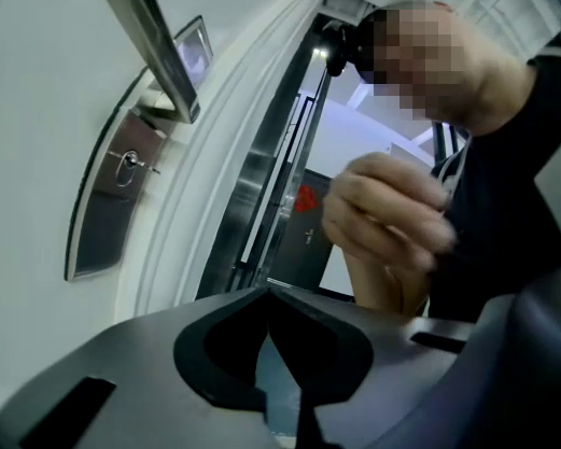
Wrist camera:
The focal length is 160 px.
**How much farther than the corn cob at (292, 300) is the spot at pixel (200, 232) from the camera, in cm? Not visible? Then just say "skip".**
skip

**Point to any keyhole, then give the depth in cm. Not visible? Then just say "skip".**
(128, 164), 10.9 centimetres

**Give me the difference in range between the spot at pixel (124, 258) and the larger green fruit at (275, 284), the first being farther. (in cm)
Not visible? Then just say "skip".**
skip

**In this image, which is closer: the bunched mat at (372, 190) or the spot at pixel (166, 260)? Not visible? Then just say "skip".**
skip

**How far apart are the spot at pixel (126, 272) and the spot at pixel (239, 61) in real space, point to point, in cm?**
37.3 centimetres

